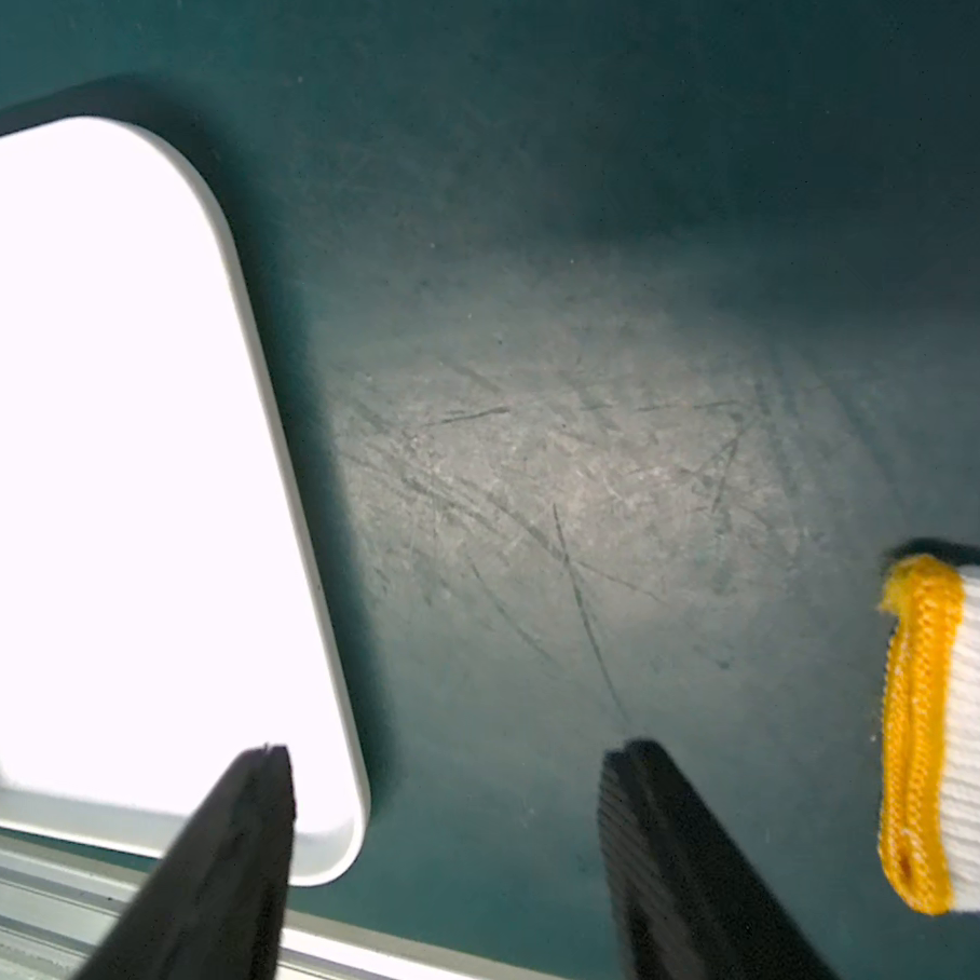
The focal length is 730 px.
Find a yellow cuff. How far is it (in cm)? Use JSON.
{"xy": [925, 589], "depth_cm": 14.7}
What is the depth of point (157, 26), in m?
0.177
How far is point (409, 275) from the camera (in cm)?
17.3
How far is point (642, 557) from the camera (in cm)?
17.4
